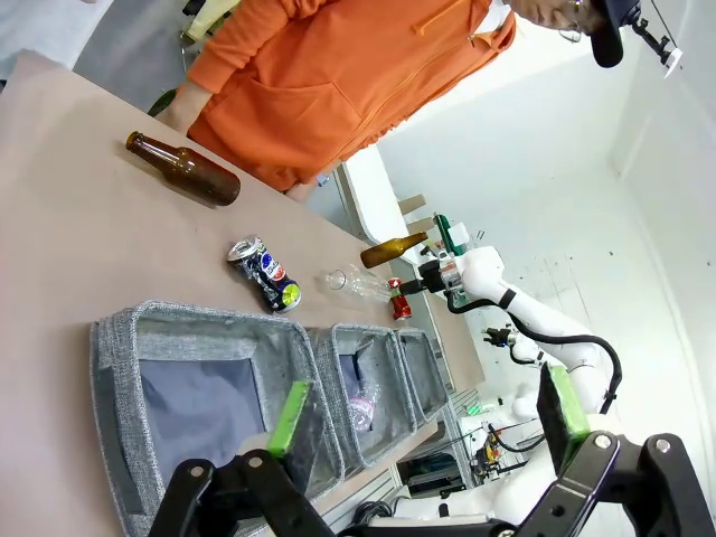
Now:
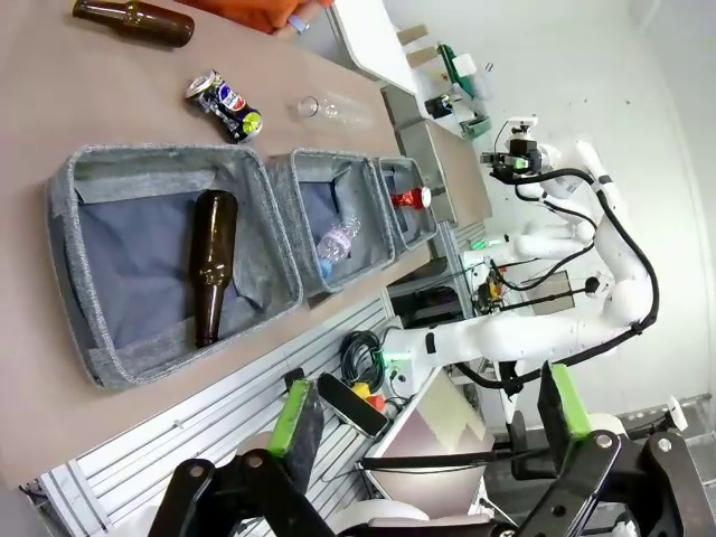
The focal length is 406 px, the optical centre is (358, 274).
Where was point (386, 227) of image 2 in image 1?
[408, 400]
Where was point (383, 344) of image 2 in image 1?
[394, 513]
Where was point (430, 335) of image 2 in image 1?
[443, 505]
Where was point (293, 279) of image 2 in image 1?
[335, 455]
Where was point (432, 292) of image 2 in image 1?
[426, 459]
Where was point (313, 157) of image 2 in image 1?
[347, 331]
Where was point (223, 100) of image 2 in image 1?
[264, 268]
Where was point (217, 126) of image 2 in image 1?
[255, 294]
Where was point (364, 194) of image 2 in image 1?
[386, 366]
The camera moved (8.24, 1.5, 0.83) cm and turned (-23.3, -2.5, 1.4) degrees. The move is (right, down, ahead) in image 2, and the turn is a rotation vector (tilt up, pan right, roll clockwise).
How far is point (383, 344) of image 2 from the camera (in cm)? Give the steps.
In image 1: (394, 513)
Lens distortion: too large to triangulate
Estimated depth ≈ 110.9 cm
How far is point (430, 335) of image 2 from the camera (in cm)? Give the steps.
In image 1: (443, 505)
Lens distortion: too large to triangulate
Estimated depth ≈ 106.1 cm
